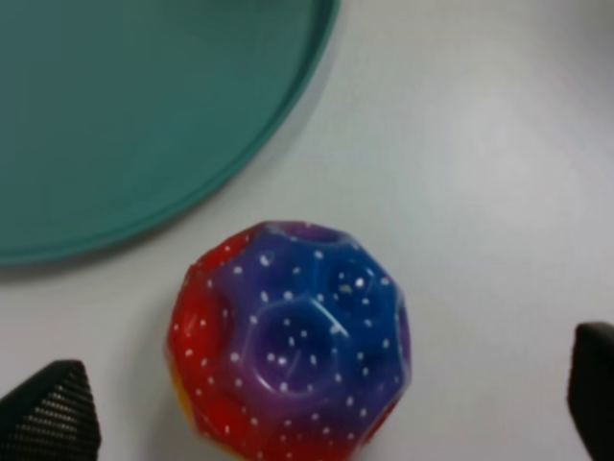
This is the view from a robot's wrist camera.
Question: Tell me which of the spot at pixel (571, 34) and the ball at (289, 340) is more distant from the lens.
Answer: spot at pixel (571, 34)

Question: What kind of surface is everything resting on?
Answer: Everything is resting on a plain, whitish surface.

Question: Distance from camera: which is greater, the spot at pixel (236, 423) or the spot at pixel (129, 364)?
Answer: spot at pixel (129, 364)

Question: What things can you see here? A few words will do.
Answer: A speckled ball, a teal round dish, black gripper tips

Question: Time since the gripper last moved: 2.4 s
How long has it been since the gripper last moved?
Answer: It has been 2.4 seconds since the gripper last moved.

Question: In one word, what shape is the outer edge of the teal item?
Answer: Round

